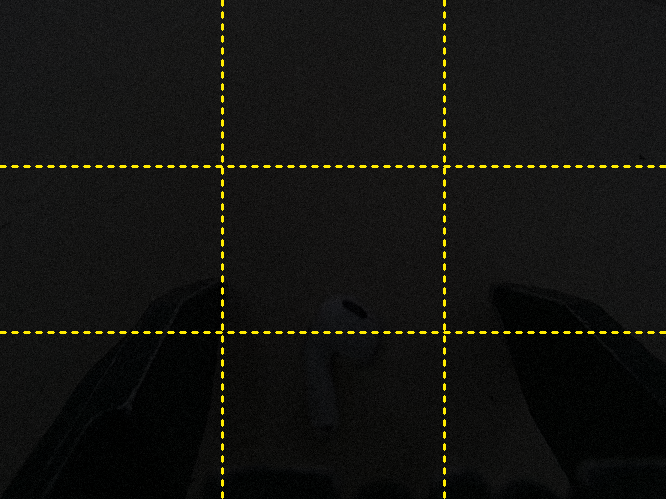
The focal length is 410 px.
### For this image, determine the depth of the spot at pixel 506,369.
3.9 inches

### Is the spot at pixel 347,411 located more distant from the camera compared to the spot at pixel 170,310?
Yes

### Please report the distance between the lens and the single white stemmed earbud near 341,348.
3.8 inches

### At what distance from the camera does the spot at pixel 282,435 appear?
3.7 inches

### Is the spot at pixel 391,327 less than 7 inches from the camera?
Yes

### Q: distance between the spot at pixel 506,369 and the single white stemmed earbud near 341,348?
1.6 inches

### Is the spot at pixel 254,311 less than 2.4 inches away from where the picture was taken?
No

